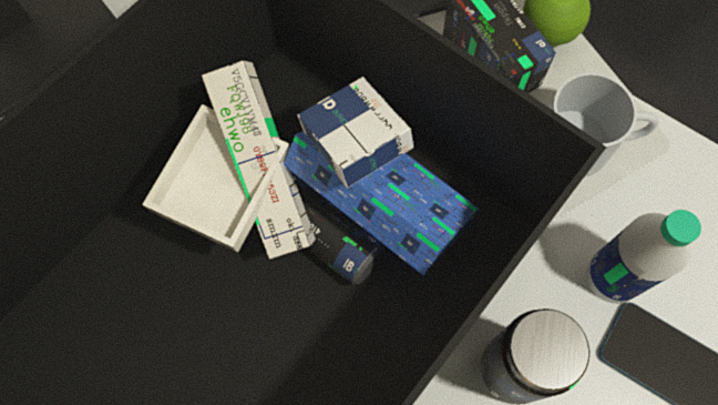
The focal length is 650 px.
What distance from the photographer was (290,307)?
70.6cm

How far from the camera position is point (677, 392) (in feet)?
2.151

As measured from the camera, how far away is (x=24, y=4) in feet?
2.770

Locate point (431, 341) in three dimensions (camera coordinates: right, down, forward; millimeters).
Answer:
(78, 148, 688)

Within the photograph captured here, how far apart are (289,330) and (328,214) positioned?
13.0cm

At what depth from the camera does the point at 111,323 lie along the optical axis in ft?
2.320

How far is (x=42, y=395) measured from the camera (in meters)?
0.684

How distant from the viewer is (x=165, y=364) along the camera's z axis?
690mm

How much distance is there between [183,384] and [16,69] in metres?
0.438

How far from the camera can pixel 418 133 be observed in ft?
2.454

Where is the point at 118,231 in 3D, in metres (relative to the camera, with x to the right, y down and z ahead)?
(-0.268, 0.032, 0.743)

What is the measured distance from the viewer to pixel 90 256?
0.734 meters

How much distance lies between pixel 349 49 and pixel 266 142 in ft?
0.481

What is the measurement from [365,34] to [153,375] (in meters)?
0.411
